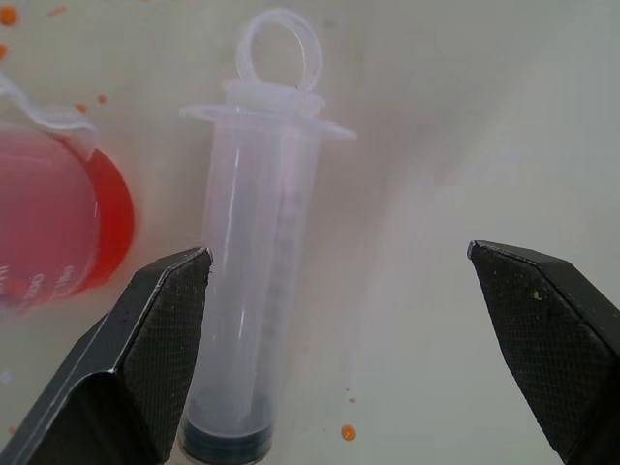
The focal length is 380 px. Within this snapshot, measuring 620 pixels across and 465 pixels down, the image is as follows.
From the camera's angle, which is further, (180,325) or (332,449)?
(332,449)

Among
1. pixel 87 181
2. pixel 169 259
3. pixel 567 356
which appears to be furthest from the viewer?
pixel 87 181

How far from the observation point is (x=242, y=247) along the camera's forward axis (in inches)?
4.91

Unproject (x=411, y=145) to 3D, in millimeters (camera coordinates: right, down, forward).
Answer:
(40, -33, 145)

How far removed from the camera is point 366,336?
0.156 m

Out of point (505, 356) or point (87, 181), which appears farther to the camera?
point (87, 181)

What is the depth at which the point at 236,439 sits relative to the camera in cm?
13.2

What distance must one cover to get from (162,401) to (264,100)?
0.093 m

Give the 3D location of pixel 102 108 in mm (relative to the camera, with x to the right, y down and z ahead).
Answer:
(-78, -47, 145)

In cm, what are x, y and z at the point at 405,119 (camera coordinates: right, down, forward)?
(3.7, -4.2, 14.3)

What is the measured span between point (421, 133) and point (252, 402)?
117 mm

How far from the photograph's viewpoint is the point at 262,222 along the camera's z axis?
125mm

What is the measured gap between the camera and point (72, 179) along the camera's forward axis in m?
0.122

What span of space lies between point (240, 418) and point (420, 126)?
125 mm

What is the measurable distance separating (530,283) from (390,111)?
0.087 metres

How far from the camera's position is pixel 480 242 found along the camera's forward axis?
3.86 inches

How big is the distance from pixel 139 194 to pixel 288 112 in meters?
0.068

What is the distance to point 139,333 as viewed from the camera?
62mm

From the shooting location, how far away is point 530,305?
0.250ft

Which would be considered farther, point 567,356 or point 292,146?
point 292,146

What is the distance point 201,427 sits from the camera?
0.427 ft

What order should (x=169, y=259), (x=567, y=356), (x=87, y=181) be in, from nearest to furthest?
1. (x=567, y=356)
2. (x=169, y=259)
3. (x=87, y=181)

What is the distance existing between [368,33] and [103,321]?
12.8 cm
